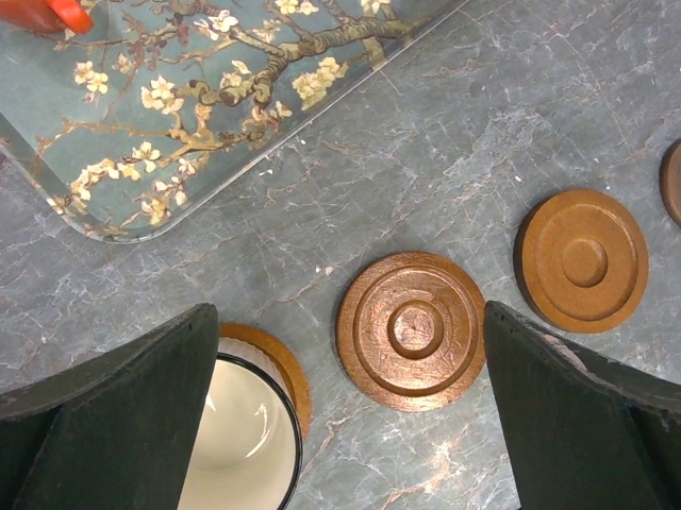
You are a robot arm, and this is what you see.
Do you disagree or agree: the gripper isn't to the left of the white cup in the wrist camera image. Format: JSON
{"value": "agree"}
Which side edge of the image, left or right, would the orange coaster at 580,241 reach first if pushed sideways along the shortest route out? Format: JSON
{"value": "right"}
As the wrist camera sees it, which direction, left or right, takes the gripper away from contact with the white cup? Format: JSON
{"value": "right"}
